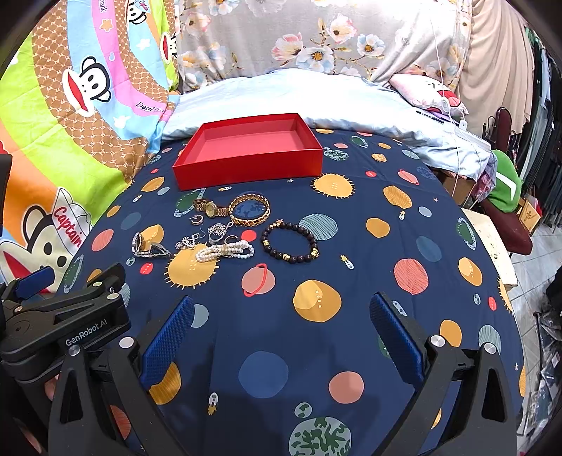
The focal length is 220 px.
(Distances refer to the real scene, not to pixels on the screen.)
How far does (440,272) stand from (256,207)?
26.1 centimetres

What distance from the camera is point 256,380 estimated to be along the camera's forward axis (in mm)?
152

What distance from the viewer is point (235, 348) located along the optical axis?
17.1cm

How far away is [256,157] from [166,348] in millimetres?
288

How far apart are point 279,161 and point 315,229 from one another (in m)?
0.128

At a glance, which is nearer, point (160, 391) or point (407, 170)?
point (160, 391)

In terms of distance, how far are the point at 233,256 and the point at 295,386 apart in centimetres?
15.2

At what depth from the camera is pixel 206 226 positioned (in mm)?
281

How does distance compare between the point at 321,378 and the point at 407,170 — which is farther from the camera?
the point at 407,170

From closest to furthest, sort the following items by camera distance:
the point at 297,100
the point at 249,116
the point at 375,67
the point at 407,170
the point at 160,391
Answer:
the point at 160,391, the point at 407,170, the point at 249,116, the point at 297,100, the point at 375,67

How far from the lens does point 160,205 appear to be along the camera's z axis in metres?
0.317

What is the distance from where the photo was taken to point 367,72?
3.107 feet

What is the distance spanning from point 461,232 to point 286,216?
0.916 ft

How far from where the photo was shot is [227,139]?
485 mm

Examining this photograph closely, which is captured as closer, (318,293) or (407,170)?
(318,293)

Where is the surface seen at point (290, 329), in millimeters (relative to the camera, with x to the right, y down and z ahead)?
(8, 85, 184)

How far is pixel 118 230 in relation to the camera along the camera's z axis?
28.2 centimetres

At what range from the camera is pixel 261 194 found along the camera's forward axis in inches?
12.59

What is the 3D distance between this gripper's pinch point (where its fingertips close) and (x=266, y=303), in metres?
0.081

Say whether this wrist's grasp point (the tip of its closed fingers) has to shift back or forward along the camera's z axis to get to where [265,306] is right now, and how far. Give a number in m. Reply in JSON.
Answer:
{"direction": "forward", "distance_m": 0.072}

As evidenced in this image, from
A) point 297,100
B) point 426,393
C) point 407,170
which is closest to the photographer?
point 426,393

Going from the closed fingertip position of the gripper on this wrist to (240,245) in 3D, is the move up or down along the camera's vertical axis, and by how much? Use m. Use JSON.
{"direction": "up", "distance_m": 0.027}

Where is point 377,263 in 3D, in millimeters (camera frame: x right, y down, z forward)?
(109, 31, 229)

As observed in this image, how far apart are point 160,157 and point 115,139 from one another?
151 mm

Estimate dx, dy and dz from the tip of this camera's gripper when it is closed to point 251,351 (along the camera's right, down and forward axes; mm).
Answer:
(-28, 64, 41)

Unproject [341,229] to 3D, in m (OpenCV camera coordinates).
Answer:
(0.075, -0.008, 0.267)

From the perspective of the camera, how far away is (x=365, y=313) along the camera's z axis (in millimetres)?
190
